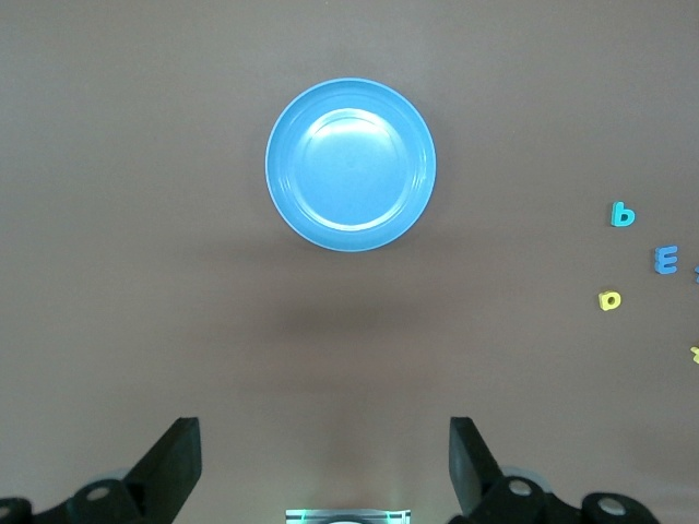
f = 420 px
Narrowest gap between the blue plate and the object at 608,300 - 10.6 inches
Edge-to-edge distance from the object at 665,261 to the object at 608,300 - 2.1 inches
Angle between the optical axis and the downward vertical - 15°
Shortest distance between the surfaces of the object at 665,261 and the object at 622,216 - 2.2 inches
